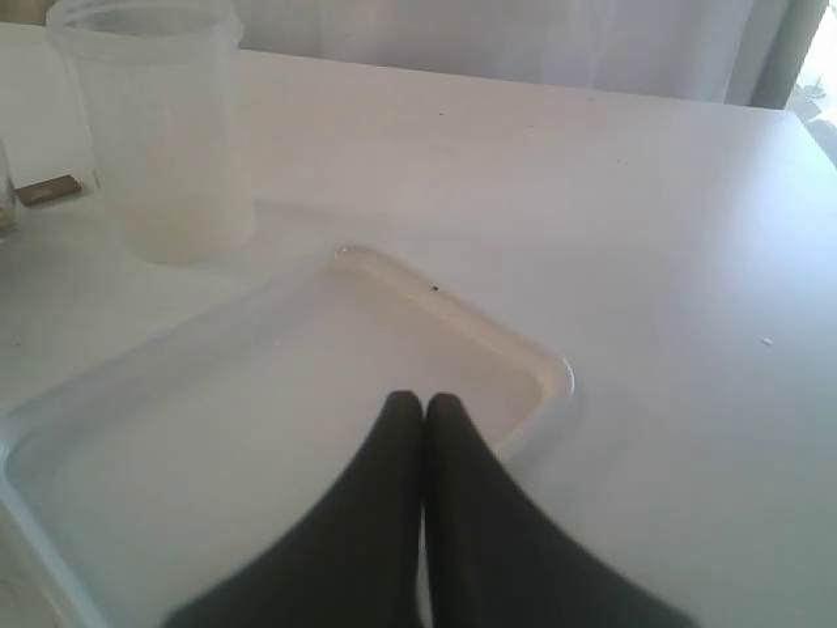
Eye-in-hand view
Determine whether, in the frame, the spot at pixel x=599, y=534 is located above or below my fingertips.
Below.

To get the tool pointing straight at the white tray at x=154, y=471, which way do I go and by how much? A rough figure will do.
4 in left / 4 in down.

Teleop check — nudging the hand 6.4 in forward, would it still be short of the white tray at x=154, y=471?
No.

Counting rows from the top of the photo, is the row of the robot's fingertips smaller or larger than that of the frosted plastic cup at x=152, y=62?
Larger.

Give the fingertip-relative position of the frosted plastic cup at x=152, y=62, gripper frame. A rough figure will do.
5 in left / 3 in up / 9 in forward.

